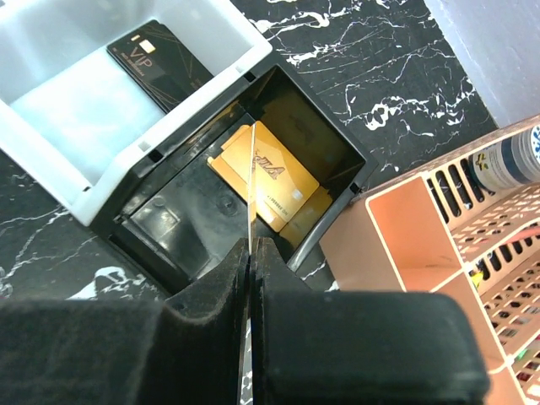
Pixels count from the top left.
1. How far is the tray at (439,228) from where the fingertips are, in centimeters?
18.3 cm.
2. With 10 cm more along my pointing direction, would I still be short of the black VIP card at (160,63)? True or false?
True.
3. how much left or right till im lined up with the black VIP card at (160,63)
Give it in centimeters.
8.4 cm to the left.
